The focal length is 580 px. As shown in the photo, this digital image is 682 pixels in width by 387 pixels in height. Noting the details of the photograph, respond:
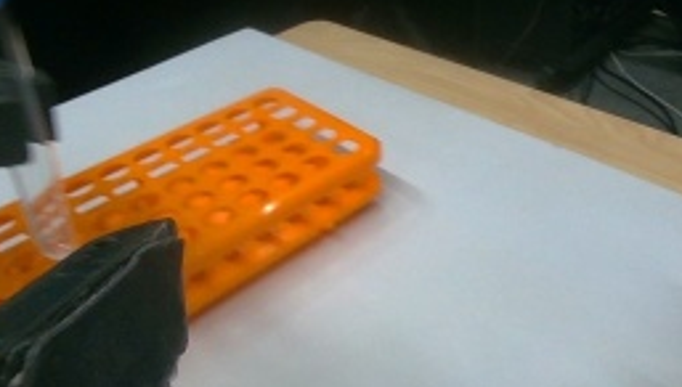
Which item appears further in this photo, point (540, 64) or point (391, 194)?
point (540, 64)

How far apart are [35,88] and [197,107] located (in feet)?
1.133

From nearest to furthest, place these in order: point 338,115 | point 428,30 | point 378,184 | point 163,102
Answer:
point 378,184 < point 338,115 < point 163,102 < point 428,30

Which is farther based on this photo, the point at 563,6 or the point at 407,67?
the point at 563,6

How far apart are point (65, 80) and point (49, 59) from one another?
0.045 metres

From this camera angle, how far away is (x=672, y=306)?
0.940 ft

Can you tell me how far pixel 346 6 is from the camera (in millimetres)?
1694

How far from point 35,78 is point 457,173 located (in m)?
0.278

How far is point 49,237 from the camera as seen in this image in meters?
0.216

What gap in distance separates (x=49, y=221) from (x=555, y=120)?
398mm

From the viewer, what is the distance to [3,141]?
189 mm

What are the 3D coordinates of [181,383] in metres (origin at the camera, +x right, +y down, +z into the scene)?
(-0.079, 0.096, 0.297)

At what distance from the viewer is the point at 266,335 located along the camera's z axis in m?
0.314

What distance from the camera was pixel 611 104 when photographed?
1613 millimetres

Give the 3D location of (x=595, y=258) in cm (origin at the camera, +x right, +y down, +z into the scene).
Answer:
(14.9, 3.8, 32.2)

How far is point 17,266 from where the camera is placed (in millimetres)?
315

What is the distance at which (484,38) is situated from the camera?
5.248ft

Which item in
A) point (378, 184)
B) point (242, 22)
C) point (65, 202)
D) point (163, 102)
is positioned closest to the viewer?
point (65, 202)

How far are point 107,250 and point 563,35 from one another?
1.695m

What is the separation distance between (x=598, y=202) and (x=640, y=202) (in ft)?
0.088

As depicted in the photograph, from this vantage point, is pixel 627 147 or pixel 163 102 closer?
pixel 627 147

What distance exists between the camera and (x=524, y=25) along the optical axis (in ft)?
5.084

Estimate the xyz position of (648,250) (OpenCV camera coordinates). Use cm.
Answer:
(18.1, 3.3, 31.9)
